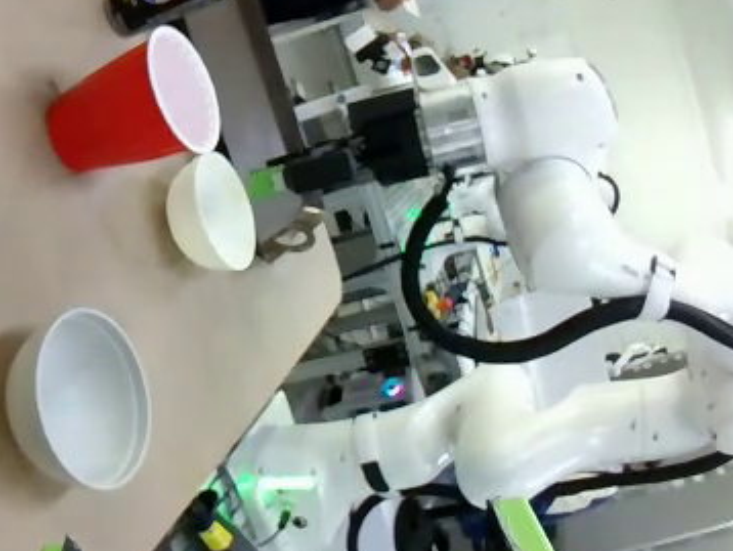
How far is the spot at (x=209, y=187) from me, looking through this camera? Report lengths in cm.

about 63.0 cm

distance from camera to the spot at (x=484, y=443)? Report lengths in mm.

about 905 mm

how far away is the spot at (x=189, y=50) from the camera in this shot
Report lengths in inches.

about 19.9 in

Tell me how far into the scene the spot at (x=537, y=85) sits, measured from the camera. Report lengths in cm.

about 63.4 cm

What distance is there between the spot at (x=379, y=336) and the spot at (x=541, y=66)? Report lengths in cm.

about 216.6 cm

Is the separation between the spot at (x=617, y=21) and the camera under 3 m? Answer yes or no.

no

